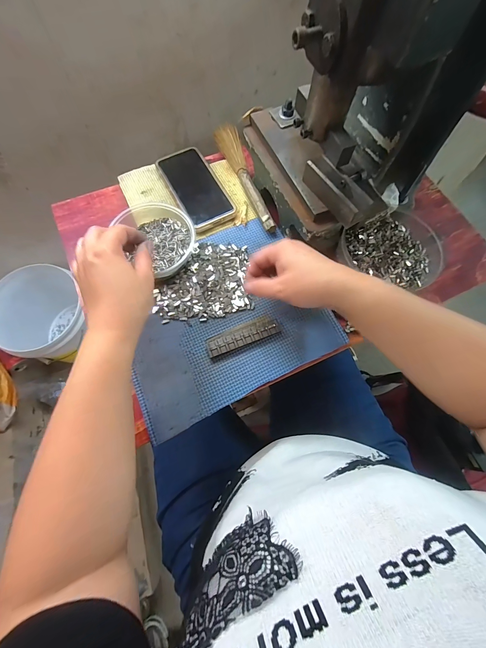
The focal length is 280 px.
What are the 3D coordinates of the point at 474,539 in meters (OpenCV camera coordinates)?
(0.138, 0.128, 0.166)

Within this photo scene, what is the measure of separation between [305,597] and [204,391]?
209 mm

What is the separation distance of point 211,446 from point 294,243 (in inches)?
13.72

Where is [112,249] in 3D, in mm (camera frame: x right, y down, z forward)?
(-125, -72, 269)

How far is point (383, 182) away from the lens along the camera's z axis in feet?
1.372

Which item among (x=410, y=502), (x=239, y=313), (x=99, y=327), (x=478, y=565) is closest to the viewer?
(x=478, y=565)

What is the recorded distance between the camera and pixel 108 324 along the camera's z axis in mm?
255

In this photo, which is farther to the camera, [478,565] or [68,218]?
[68,218]

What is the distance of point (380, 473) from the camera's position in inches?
9.02

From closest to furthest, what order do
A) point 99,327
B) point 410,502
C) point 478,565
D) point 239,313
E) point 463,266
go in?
1. point 478,565
2. point 410,502
3. point 99,327
4. point 239,313
5. point 463,266

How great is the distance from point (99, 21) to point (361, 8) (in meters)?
0.429

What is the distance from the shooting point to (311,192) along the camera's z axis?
1.162 ft

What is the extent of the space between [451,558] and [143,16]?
2.334ft

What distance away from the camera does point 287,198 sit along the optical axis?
371mm

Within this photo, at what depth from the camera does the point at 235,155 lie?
46.5cm

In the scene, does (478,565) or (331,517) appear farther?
(331,517)

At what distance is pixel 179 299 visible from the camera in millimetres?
375

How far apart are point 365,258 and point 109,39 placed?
0.526 meters

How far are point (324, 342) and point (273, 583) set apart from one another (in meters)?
0.258

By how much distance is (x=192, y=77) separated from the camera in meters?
0.507

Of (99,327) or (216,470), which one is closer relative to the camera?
(99,327)

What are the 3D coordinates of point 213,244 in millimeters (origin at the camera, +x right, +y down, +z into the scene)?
(-44, -117, 414)

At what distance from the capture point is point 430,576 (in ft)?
0.542
